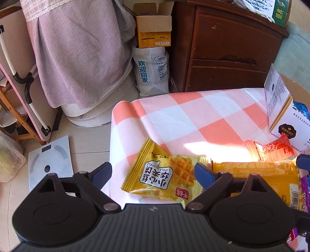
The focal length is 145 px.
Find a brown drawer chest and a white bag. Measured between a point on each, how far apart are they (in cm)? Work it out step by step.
Brown drawer chest: at (223, 49), depth ~ 39.6 cm
White bag: at (150, 73), depth ~ 59.5 cm
Gap in the image plane ~ 25.1 cm
Depth gap = 59.5 - 39.6 = 19.9 cm
Distance = sqrt(gap in the image plane**2 + depth gap**2) = sqrt(25.1**2 + 19.9**2) = 32.0 cm
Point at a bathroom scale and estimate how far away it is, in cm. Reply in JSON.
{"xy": [50, 161], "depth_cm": 48.9}
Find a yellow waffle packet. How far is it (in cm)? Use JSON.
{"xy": [164, 174], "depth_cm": 14.4}
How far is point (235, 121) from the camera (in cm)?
21.4
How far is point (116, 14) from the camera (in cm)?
33.0
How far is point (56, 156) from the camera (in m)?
0.503
